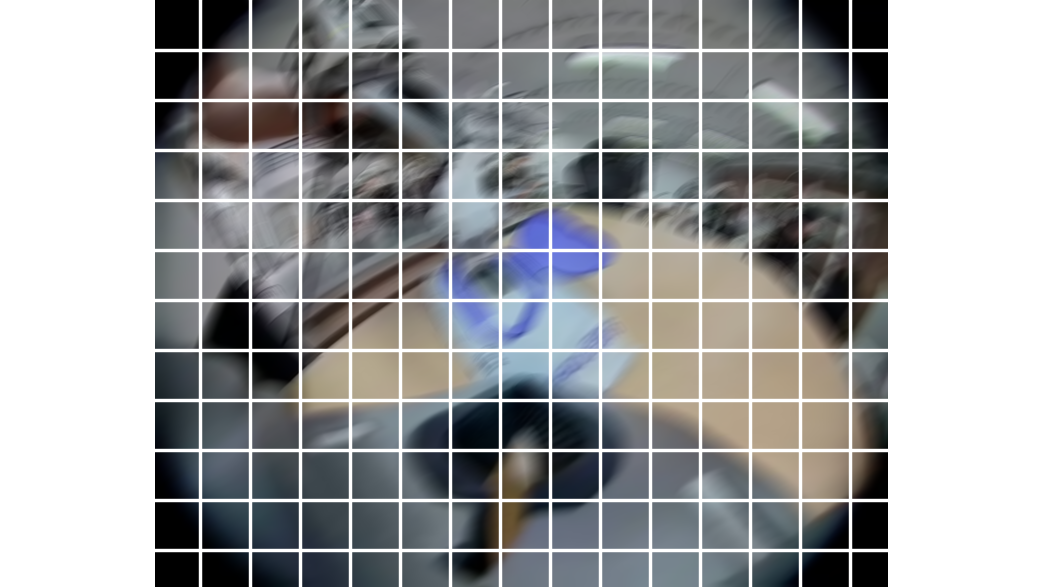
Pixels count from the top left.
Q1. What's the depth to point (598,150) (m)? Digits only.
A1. 0.95

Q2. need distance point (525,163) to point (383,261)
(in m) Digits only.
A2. 2.66

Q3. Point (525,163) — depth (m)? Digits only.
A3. 2.57

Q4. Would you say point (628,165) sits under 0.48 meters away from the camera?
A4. no

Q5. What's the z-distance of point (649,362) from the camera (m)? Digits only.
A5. 0.13

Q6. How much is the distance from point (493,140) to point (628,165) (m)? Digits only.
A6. 2.07

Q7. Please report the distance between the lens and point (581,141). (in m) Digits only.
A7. 4.09

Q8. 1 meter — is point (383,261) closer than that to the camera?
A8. no

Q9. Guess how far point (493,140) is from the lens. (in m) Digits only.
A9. 2.00

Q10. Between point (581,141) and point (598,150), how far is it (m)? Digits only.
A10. 4.91

